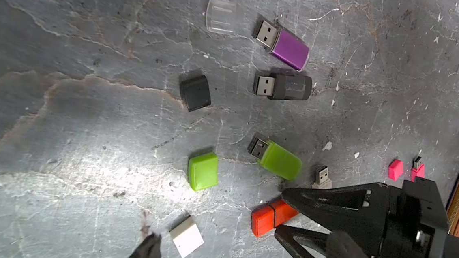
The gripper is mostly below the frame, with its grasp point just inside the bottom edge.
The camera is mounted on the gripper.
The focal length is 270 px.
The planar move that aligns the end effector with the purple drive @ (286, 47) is 3 cm to the right and 4 cm up.
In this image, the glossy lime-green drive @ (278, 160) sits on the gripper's right.
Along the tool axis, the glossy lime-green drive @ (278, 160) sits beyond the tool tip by 10 cm.
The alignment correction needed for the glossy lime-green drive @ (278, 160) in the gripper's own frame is 2 cm to the right and 4 cm down.
